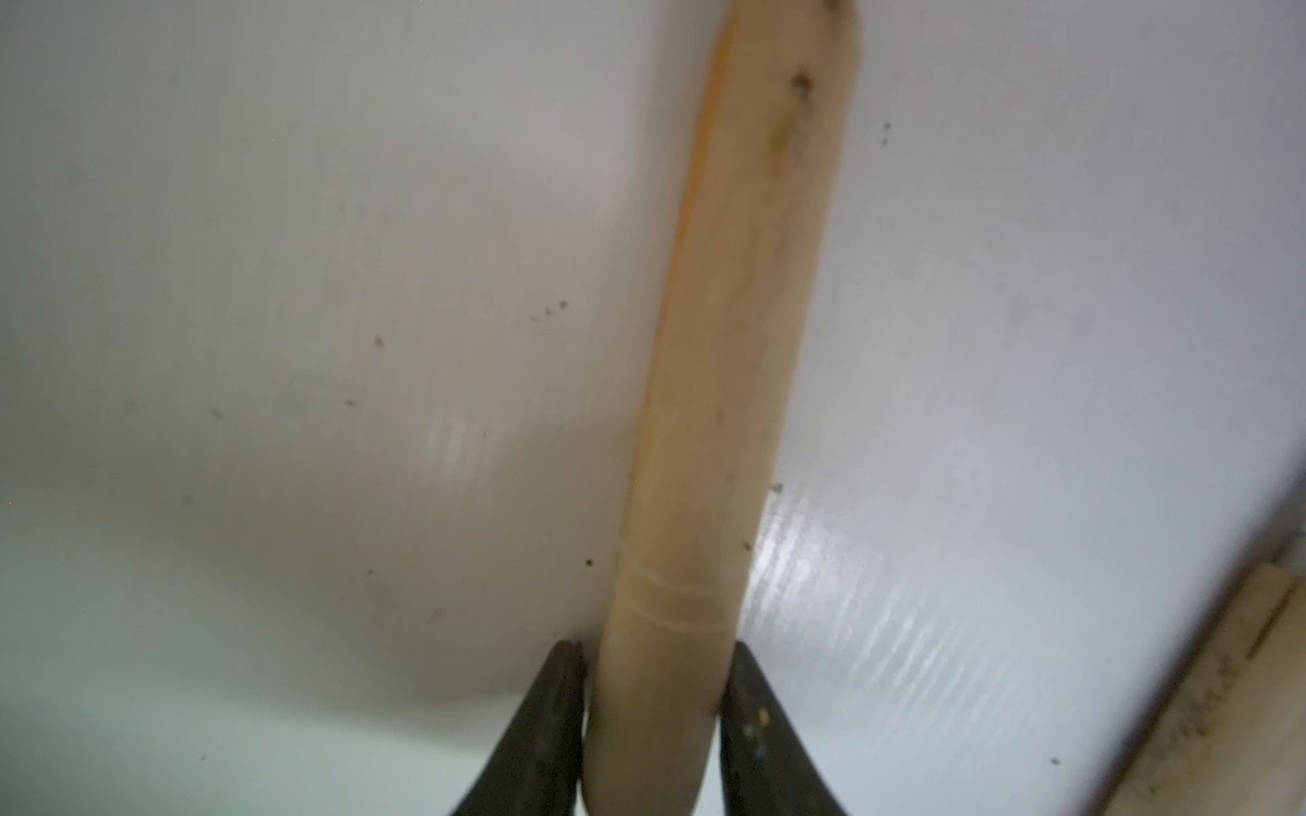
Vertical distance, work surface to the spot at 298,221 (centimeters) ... 0.0
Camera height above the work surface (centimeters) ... 8.3
